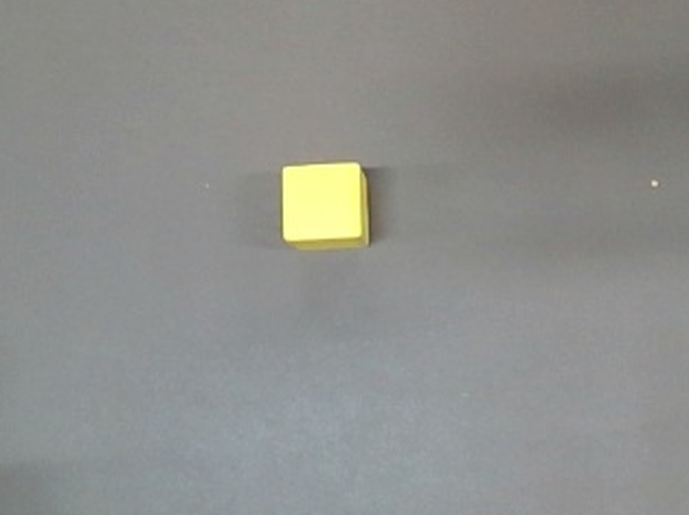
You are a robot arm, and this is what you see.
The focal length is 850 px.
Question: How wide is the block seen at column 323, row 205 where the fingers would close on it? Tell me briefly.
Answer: About 55 mm.

